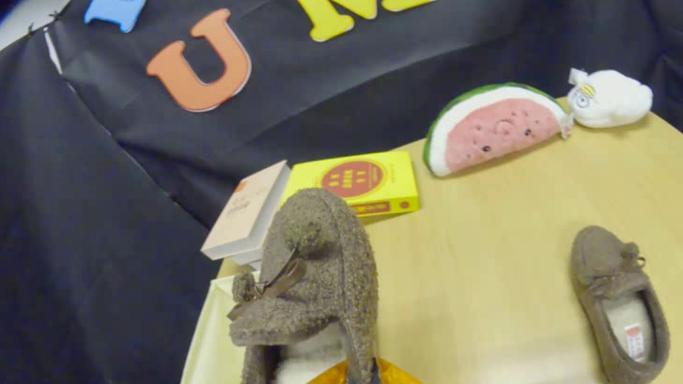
Question: The open storage box at x=205, y=362 to the table at x=499, y=259, how far?
Answer: 0.445 m.

Question: Estimate the extra distance from the camera to point x=510, y=137 compared with the open storage box at x=205, y=362.
Answer: 0.165 m.

Question: I wonder if point x=402, y=54 is further away from the camera than the table at x=499, y=259. Yes or no?
Answer: Yes.

Question: What's the distance to point x=464, y=45 from the camera position?
Answer: 0.655 m.

Question: Is point x=458, y=207 more in the foreground than point x=511, y=251? Yes or no?
Answer: No.

Question: Work out how far point x=458, y=207 is from point x=455, y=199.
Answer: 0.024 m.

Question: What's the camera's distance to point x=455, y=199?
Answer: 0.512 m.

